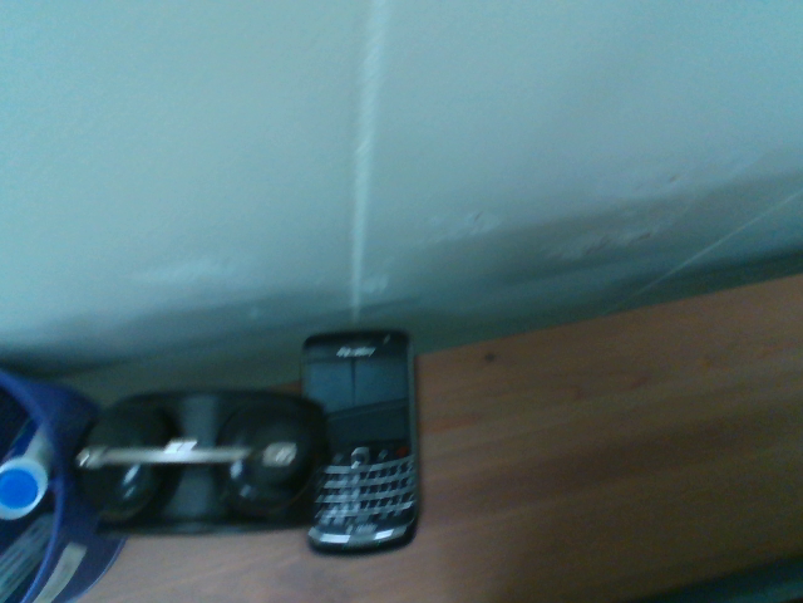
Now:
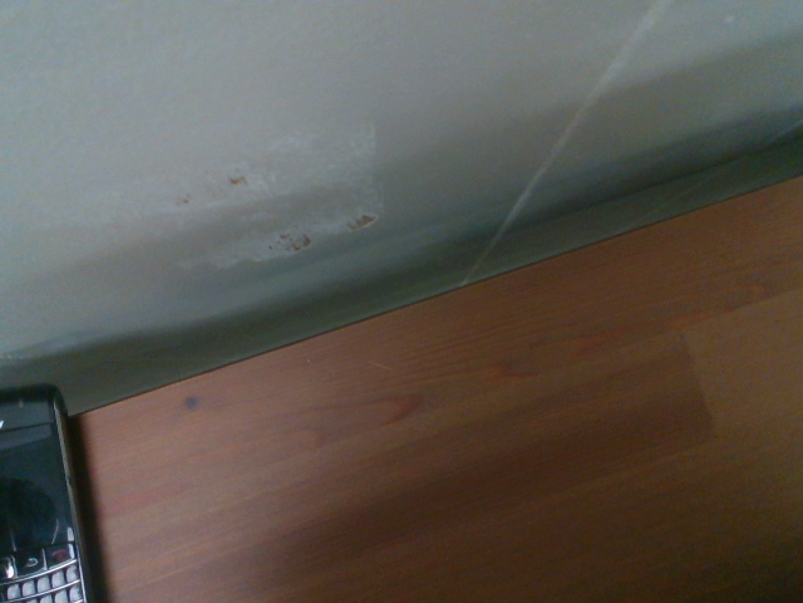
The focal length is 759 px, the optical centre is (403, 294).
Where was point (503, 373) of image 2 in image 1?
[707, 365]
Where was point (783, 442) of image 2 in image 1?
out of view
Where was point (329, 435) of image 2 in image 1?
[584, 393]
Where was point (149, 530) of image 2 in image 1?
[455, 445]
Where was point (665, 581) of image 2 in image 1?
out of view
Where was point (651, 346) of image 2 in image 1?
out of view
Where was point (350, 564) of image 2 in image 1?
[596, 487]
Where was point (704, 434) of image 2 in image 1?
out of view
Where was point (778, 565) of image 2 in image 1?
out of view
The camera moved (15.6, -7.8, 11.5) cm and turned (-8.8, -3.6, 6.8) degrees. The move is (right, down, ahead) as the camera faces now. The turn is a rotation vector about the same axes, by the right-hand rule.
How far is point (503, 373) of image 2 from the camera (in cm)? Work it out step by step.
Match in image 1: (707, 365)
Lens distortion: small
Corrected for the turn = (707, 365) rotated by (8.8, 3.6, -6.8) degrees = (764, 208)
Shift in x = 764 − 503 = 261 px
Pixels from centre = 764 − 403 = 361 px
Depth = (focal length × move right − pixels from centre × move ahead) ÷ shift = (759 × 15.6 − 361 × 11.5) ÷ 261 = (11840.4 − 4151.5) ÷ 261 = 7688.9 ÷ 261 = 29.5 cm
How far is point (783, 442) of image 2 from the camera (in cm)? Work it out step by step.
Match in image 1: out of view, so can't triangulate
Estimated depth ≈ 30.2 cm
